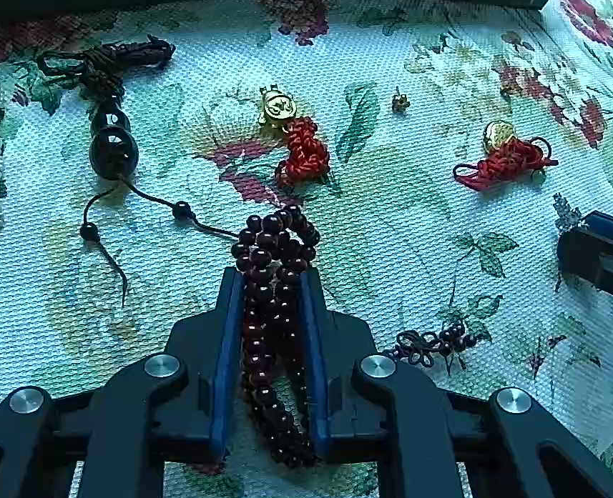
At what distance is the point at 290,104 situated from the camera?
0.158 meters

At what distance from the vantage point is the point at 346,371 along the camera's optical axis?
0.281 feet

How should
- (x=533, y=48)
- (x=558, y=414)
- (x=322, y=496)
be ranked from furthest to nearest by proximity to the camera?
(x=533, y=48), (x=558, y=414), (x=322, y=496)

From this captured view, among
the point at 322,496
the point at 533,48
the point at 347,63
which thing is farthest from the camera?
the point at 533,48

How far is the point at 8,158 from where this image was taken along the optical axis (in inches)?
5.28

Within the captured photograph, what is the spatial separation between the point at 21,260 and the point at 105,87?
7.2cm

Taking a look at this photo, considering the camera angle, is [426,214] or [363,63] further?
[363,63]

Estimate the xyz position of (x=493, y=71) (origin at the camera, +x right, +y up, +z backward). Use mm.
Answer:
(98, 87, -198)

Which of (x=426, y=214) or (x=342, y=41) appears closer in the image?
(x=426, y=214)

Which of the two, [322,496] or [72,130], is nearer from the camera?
[322,496]

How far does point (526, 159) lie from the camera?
0.169 m

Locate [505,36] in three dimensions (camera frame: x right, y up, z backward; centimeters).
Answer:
(11.7, 11.6, -21.3)

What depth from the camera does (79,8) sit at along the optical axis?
0.159 metres

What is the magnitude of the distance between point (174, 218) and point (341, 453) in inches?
3.79

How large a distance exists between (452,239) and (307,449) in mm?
90

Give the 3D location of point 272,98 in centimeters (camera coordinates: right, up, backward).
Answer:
(-1.3, 5.6, -15.7)

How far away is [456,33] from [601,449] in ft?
0.700

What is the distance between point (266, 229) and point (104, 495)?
9.1cm

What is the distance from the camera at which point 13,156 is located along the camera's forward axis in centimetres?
13.5

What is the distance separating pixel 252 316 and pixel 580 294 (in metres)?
0.137

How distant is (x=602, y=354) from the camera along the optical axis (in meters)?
0.154

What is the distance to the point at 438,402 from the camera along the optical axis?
0.246ft

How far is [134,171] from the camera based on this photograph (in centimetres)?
14.3
